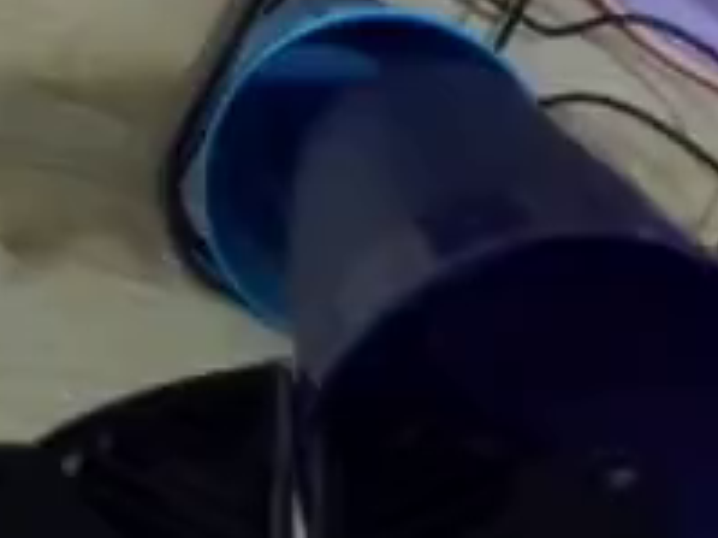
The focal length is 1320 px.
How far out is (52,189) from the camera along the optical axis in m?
0.37

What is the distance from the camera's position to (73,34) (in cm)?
37.5

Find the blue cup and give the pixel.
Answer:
[499, 290]

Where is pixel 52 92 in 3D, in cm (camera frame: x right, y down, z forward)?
(-8.8, -5.1, 37.3)

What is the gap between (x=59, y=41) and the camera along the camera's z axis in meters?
0.37

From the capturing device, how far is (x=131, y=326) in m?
0.38

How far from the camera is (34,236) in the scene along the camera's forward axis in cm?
37.2

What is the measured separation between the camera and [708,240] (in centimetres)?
45.1

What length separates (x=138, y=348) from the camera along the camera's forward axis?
0.38 metres

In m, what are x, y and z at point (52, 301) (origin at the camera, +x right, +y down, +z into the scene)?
(-0.088, 0.009, 0.374)

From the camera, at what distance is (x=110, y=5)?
378 mm
